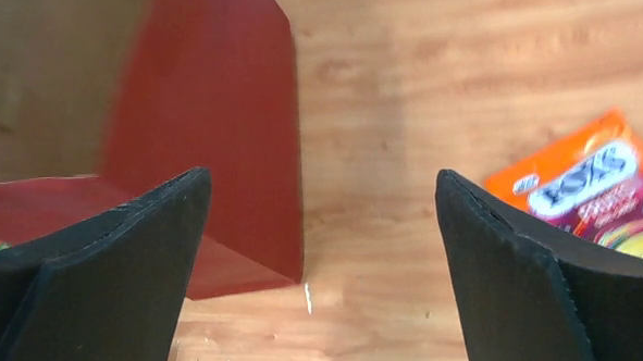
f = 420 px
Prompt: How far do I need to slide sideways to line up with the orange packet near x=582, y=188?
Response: 21.1 centimetres to the right, approximately.

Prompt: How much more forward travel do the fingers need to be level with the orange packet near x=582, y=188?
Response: Something like 10.7 centimetres.

